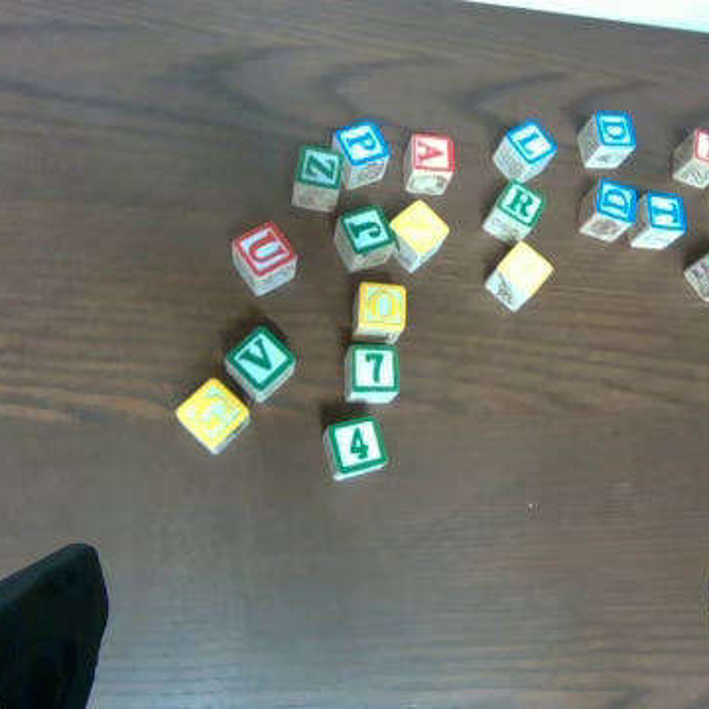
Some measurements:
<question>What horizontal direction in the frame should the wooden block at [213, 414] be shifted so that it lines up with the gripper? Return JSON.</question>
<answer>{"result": "right"}</answer>
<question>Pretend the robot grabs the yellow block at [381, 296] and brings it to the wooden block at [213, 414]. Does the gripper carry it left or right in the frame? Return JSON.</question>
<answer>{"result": "left"}</answer>
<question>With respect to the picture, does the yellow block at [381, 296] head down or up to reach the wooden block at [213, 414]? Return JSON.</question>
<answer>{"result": "down"}</answer>
